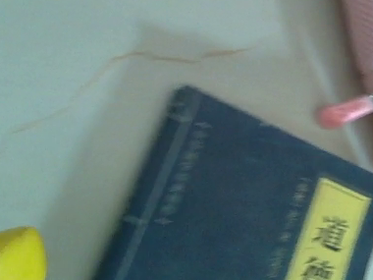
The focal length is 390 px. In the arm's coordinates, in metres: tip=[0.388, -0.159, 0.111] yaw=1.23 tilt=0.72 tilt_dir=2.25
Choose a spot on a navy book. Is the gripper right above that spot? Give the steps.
Navy book: at (217, 252)
Where the gripper would land: (145, 208)
Gap right in the picture ≈ 0.034 m
Gap up in the picture ≈ -0.021 m
Picture right, in the arm's axes = (cos(yaw), sin(yaw)) = (cos(1.23), sin(1.23)) = (0.334, 0.942)
Picture up, in the arm's axes = (-sin(yaw), cos(yaw)) = (-0.942, 0.334)
Move = gap right · picture right + gap up · picture up = 0.034 · (0.334, 0.942) + (-0.021) · (-0.942, 0.334) = (0.031, 0.025) m
Goal = tip + move = (0.388, -0.159) + (0.031, 0.025) = (0.419, -0.134) m
Distance to move = √(0.031² + 0.025²) = 0.040 m
Lined up (within 0.02 m)? 0.040 ≥ 0.02, so no
